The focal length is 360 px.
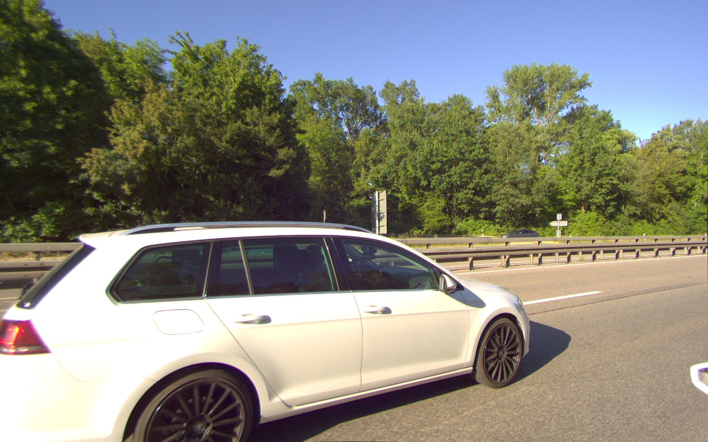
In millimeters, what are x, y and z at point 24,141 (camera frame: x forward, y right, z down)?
(17501, -16033, -3830)

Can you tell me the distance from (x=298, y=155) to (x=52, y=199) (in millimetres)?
15010

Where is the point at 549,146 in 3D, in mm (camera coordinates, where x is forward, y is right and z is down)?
(62407, 33189, -12844)

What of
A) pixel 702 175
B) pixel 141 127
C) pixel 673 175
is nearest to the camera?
pixel 141 127

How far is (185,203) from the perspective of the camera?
22.8 meters

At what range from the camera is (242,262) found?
2359 mm

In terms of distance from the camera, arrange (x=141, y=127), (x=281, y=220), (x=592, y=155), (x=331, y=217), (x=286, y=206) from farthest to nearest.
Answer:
(x=592, y=155)
(x=281, y=220)
(x=331, y=217)
(x=286, y=206)
(x=141, y=127)

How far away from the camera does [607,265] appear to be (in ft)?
42.1

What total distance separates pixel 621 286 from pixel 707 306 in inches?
71.5

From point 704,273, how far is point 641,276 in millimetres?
2525

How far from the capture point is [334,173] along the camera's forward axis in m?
66.3

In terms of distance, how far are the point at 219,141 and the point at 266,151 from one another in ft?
19.4

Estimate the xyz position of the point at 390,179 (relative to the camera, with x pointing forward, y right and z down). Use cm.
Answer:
(5537, 515, -650)

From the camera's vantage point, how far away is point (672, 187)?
64404 mm

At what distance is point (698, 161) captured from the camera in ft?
199

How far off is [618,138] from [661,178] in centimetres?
1201

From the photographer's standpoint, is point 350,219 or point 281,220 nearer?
point 350,219

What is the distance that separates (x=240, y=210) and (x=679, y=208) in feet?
232

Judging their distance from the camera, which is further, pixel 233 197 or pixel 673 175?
pixel 673 175

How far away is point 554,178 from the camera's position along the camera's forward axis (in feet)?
158

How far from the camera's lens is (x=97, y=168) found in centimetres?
1843

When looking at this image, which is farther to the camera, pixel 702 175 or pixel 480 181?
pixel 702 175

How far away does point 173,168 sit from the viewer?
23648 millimetres
